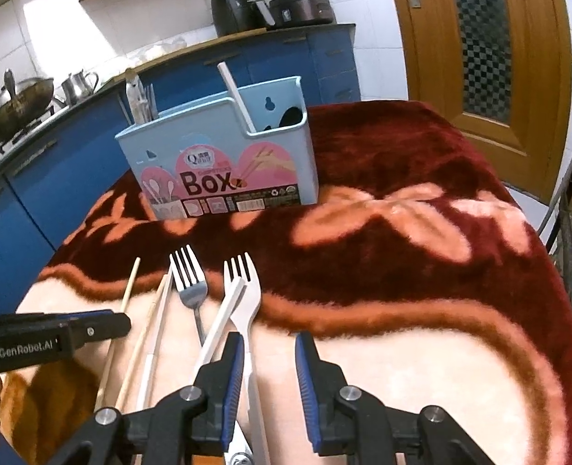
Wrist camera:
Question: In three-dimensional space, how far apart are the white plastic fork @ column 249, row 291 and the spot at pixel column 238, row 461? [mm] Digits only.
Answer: 108

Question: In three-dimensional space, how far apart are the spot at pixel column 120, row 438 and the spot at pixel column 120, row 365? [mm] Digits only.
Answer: 134

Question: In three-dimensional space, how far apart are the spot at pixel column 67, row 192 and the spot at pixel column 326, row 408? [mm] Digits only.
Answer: 812

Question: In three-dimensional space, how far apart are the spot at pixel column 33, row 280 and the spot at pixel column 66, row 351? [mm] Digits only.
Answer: 754

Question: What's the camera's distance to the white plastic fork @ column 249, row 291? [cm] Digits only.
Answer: 18.4

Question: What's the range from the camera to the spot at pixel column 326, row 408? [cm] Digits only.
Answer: 7.0

